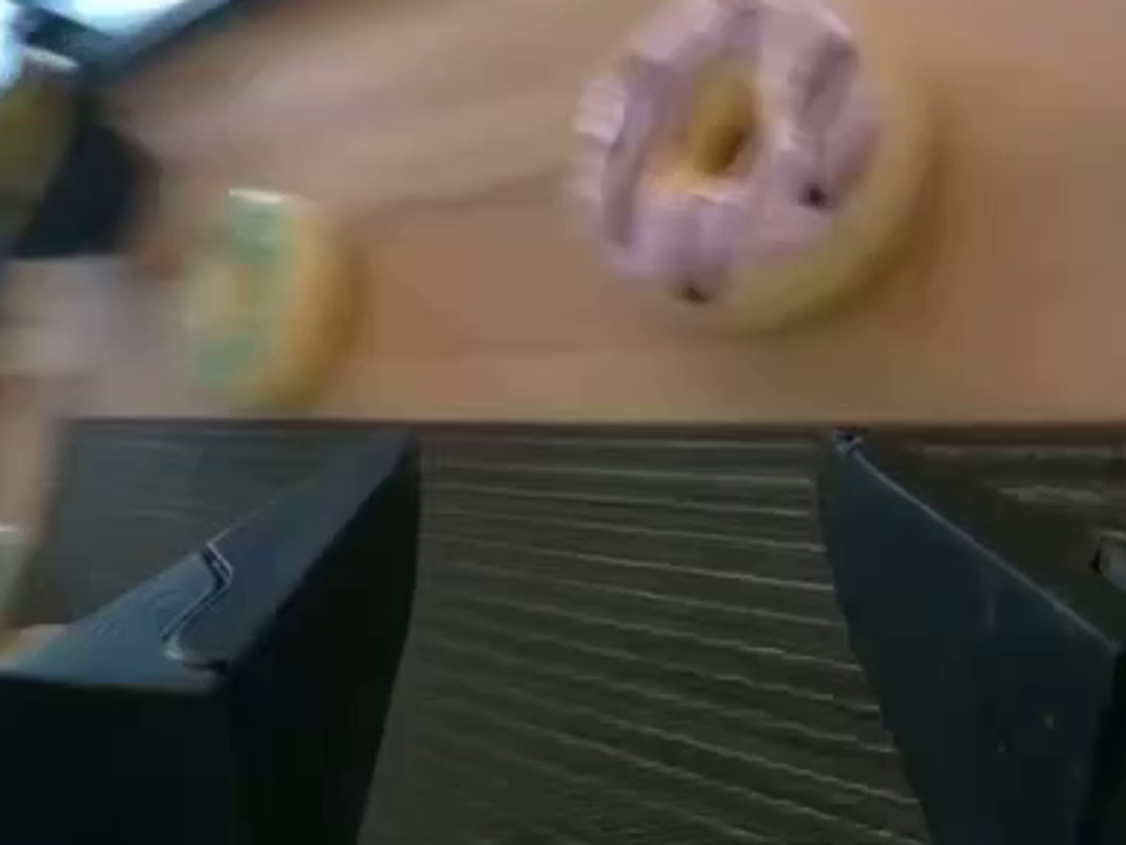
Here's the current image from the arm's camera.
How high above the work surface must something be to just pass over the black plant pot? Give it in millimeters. 43 millimeters
